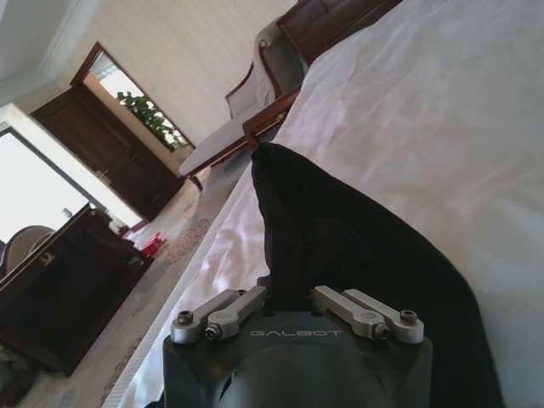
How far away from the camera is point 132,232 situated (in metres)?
4.92

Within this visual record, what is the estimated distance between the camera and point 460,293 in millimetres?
250

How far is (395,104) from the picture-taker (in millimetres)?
590

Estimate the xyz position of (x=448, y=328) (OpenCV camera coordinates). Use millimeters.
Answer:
(129, 87, 237)

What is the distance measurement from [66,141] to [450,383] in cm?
501.8

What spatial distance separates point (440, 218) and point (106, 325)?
3.04 m

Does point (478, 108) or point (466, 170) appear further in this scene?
point (478, 108)

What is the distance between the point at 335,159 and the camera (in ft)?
1.86

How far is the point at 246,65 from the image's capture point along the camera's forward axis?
365.2 centimetres

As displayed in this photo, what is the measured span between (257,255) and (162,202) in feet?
15.48

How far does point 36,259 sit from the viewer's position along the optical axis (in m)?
2.57

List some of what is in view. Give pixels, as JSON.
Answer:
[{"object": "dark cloth", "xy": [340, 246]}]

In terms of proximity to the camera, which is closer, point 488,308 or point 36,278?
point 488,308

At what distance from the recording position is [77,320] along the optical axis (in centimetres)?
268.7

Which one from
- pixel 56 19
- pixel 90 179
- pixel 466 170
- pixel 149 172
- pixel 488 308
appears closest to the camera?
pixel 488 308

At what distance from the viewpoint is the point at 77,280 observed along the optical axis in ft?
9.20

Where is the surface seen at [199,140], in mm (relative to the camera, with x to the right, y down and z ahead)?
(-935, -901, 4527)

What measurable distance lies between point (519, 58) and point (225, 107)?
12.691ft
